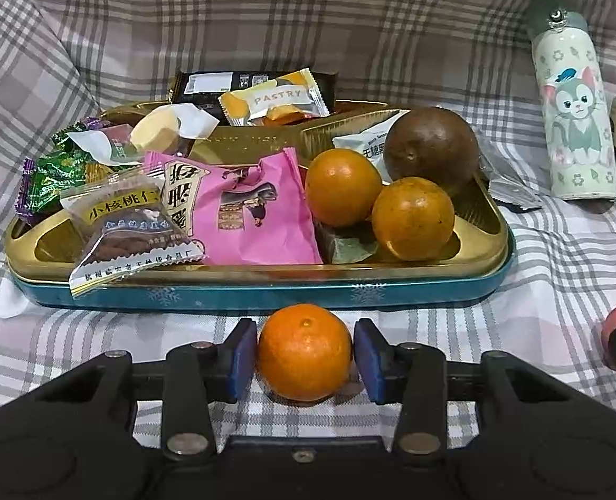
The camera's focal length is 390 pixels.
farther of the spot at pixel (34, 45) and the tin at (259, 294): The spot at pixel (34, 45)
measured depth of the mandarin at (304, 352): 13 cm
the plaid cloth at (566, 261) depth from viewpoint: 22 cm
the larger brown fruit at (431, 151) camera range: 21 cm
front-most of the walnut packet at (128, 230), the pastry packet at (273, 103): The walnut packet
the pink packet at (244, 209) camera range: 19 cm
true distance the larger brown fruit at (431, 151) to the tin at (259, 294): 12 cm
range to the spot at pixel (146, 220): 17 cm
